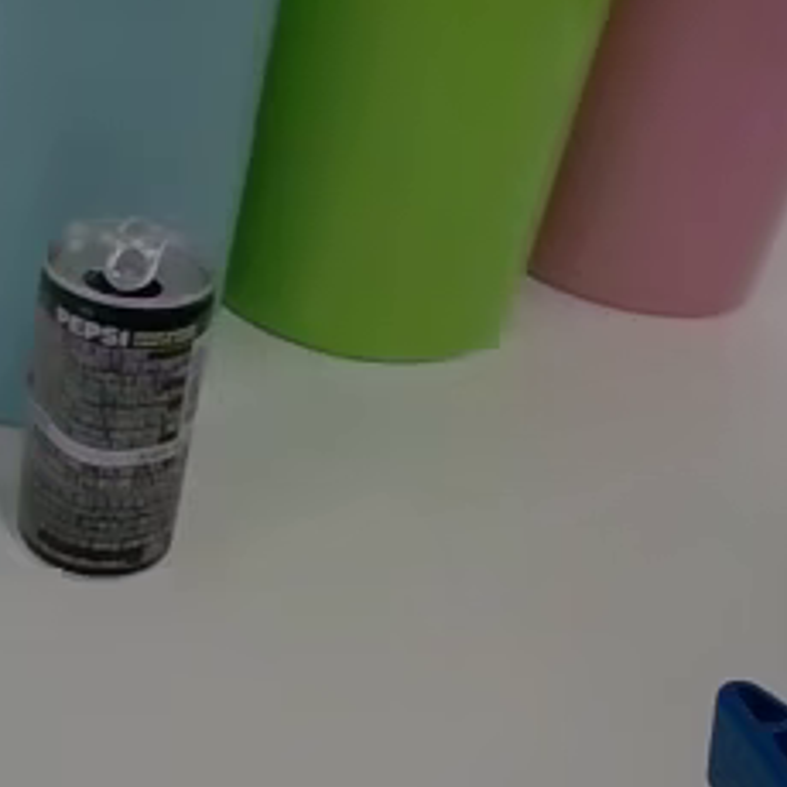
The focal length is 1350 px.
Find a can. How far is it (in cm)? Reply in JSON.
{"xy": [121, 337], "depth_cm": 38.5}
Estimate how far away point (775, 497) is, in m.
0.528
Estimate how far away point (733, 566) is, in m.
0.480
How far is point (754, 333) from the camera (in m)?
0.664
